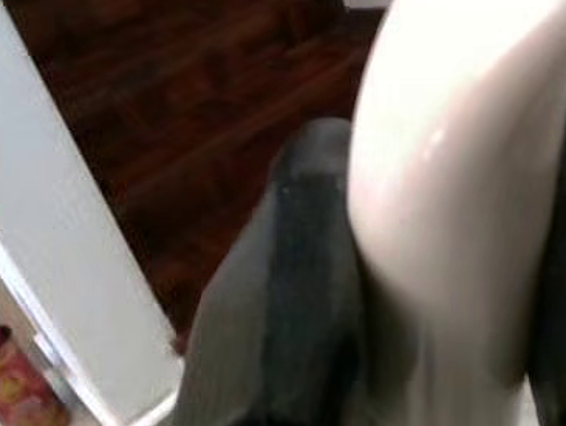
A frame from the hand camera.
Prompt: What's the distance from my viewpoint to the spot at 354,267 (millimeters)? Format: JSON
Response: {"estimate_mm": 61}

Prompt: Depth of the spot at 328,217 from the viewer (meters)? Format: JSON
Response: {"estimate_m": 0.063}

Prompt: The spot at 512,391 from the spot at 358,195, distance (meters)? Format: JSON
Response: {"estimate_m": 0.034}

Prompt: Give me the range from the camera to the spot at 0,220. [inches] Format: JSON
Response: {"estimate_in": 32.8}

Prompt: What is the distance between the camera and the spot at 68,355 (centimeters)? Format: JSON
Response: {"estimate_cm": 97.3}

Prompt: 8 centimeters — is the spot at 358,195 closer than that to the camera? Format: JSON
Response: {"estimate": true}

